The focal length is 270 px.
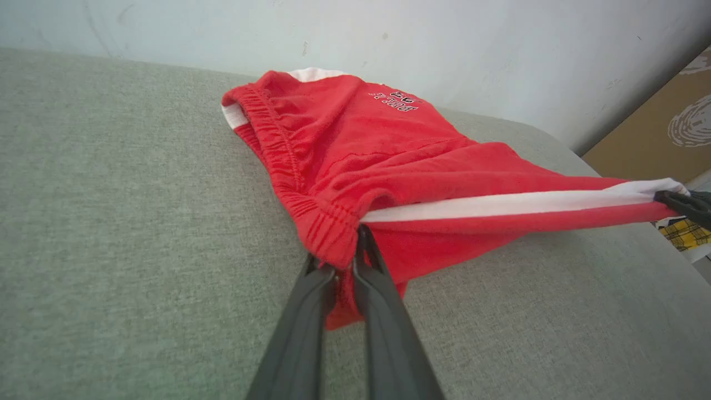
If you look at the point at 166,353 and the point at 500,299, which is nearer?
the point at 166,353

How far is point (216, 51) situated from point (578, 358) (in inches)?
19.98

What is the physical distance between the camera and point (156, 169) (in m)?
0.165

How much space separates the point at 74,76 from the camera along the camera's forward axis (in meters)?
0.198

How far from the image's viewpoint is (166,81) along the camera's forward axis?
230 millimetres

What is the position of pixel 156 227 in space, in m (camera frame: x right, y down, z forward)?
(-0.103, 0.019, 0.141)

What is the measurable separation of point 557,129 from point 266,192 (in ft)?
3.224

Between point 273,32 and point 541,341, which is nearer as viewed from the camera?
point 541,341

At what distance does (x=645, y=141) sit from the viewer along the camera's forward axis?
845 millimetres

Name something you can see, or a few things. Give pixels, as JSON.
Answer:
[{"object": "brown cardboard box", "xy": [661, 133]}]

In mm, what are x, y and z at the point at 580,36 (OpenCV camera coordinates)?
(498, -340, 573)

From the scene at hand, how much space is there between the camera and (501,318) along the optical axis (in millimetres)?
163

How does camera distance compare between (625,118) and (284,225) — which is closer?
(284,225)

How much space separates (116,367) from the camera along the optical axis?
0.100 m

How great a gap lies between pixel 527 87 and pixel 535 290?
0.638 m

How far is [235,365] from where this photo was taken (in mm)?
112

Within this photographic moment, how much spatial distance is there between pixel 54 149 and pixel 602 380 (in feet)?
1.198

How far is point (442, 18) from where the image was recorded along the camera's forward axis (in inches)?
17.72
